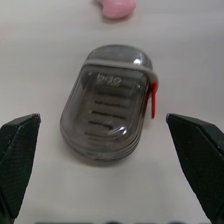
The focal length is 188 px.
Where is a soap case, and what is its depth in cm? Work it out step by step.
Location: (108, 102)
Edge pixels: (73, 86), (145, 117)
Size in the image = √((145 - 73)² + (117 - 86)²) = 78 px
True size ≈ 7.0 cm
Distance from the camera = focal length × true size / size in the image = 188 × 7.0 / 78 = 16.9 cm
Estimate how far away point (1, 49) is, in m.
0.290
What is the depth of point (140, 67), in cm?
16.3
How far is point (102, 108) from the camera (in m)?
0.154
